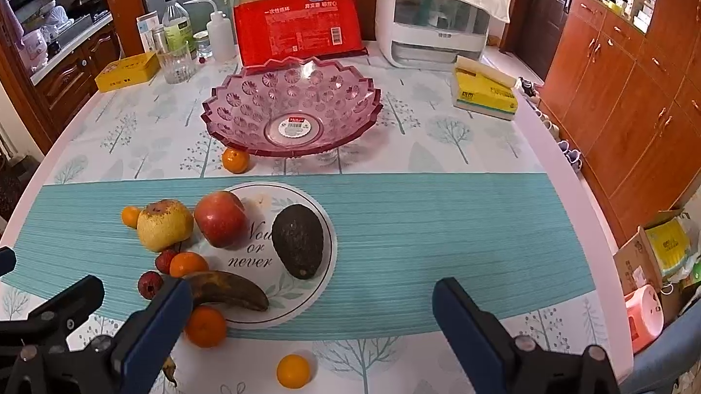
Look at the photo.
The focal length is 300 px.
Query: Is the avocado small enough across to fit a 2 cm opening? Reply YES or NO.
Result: NO.
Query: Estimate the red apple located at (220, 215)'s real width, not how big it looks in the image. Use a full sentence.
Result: The red apple located at (220, 215) has a width of 5.6 cm.
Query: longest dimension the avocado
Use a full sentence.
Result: Judging from the image, the avocado is about 8.0 cm long.
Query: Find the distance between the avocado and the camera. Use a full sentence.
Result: In this image, the depth of the avocado is roughly 30.8 cm.
